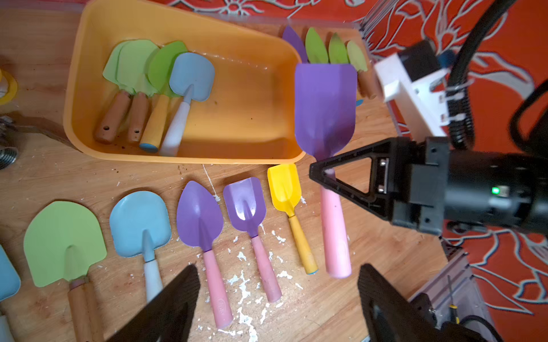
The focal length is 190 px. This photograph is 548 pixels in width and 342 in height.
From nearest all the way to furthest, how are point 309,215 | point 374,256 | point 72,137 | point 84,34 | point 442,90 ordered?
point 442,90
point 72,137
point 84,34
point 309,215
point 374,256

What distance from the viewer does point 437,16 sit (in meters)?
0.510

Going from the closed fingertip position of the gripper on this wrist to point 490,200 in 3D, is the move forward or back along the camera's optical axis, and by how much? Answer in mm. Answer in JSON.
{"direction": "forward", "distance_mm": 49}

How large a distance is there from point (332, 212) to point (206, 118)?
0.290 metres

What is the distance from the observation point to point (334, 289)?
0.397 m

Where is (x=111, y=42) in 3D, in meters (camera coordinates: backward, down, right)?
(-0.312, -0.187, -0.271)

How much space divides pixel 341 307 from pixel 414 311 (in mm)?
409

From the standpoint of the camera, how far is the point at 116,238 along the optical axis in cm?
27.5

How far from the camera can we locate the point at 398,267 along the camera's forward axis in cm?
46.7

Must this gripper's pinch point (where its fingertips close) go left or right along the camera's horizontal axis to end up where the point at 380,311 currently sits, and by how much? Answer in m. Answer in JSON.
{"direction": "right", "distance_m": 0.040}

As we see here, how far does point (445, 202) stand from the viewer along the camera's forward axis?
0.157 metres

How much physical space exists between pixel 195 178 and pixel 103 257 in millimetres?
159

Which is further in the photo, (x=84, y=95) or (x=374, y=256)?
(x=374, y=256)

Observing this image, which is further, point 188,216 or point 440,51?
point 440,51

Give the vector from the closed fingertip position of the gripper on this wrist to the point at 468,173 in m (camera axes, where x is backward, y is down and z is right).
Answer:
(-0.055, -0.044, 0.150)

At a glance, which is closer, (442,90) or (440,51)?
(442,90)

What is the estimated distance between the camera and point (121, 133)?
31.1cm

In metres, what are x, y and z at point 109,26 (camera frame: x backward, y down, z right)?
(-0.301, -0.204, -0.264)

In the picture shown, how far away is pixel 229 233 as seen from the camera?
1.135ft

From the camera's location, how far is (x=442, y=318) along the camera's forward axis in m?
0.481

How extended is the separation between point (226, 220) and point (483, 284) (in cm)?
74.1

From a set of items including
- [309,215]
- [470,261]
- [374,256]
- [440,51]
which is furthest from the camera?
[470,261]

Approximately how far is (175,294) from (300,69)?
19.2cm

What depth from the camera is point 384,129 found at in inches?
22.09

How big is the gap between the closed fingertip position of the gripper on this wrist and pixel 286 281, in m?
0.313

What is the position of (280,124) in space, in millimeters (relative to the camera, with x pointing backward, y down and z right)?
(-432, -86, 8)

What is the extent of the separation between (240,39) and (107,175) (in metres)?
0.322
